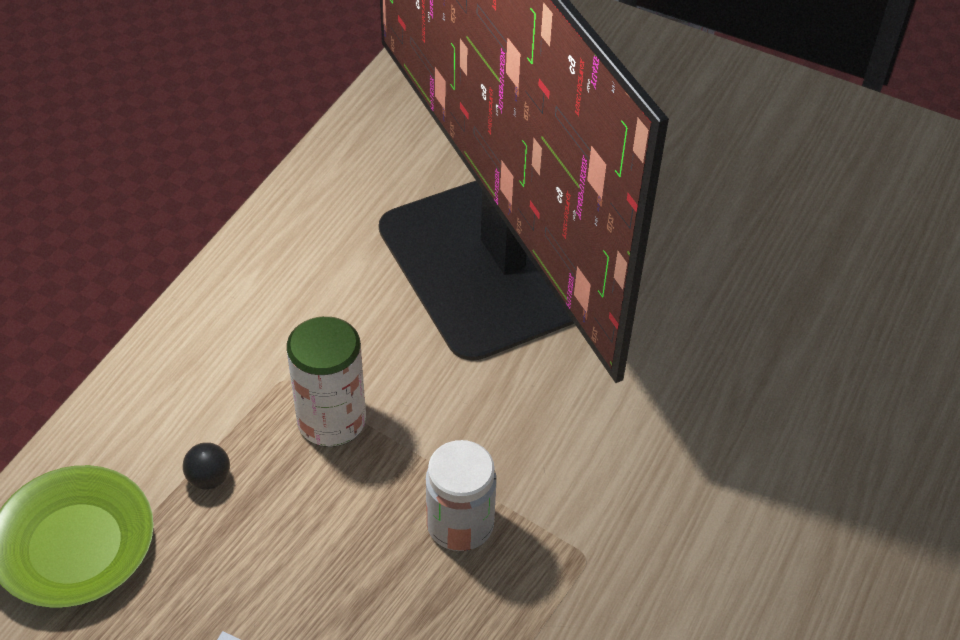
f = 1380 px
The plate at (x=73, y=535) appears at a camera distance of 123 centimetres.
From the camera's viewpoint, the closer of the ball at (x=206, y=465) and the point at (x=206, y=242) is the ball at (x=206, y=465).
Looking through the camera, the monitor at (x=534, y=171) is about 122 centimetres away.
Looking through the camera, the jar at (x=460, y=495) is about 116 centimetres away.
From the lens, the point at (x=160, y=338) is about 138 centimetres away.
